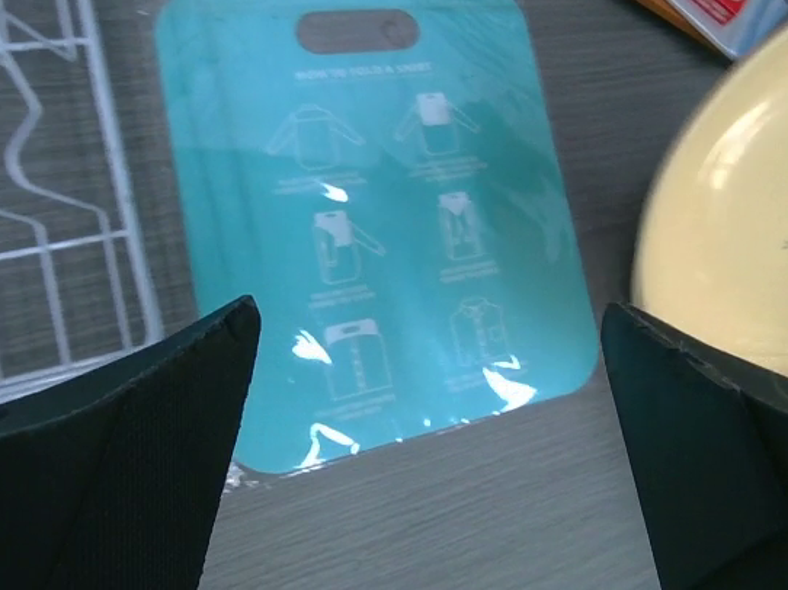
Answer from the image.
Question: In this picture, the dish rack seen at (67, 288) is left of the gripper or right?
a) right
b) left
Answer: b) left

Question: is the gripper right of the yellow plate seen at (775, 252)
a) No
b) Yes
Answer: a) No

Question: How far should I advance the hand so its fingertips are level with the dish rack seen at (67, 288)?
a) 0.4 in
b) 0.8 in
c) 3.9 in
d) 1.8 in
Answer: c) 3.9 in

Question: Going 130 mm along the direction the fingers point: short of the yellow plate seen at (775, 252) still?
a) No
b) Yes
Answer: a) No

